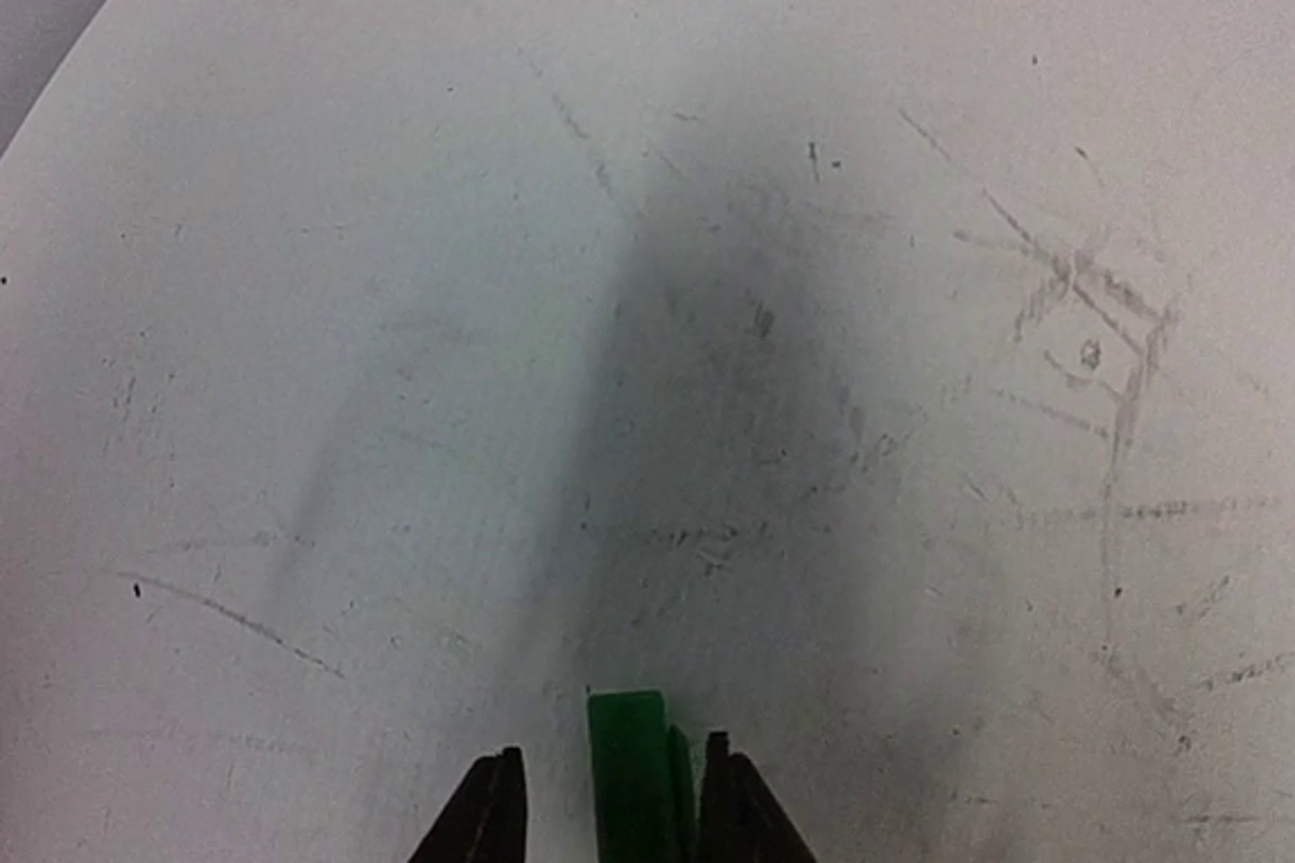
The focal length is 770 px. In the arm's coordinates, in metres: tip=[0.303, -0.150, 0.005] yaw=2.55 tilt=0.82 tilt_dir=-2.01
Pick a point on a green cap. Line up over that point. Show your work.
Green cap: at (640, 814)
Going straight down, the gripper lands at: (624, 780)
Gap right in the picture ≈ 0.002 m
Gap up in the picture ≈ -0.005 m
Picture right, in the arm's axes = (cos(yaw), sin(yaw)) = (cos(2.55), sin(2.55)) = (-0.830, 0.558)
Picture up, in the arm's axes = (-sin(yaw), cos(yaw)) = (-0.558, -0.830)
Move = gap right * picture right + gap up * picture up = 0.002 * (-0.830, 0.558) + (-0.005) * (-0.558, -0.830) = (0.001, 0.005) m
Goal = tip + move = (0.303, -0.150) + (0.001, 0.005) = (0.304, -0.145) m
Length of the move = sqrt(0.001^2 + 0.005^2) = 0.005 m
Lined up to begin with (within 0.02 m)? 0.005 < 0.02, so yes
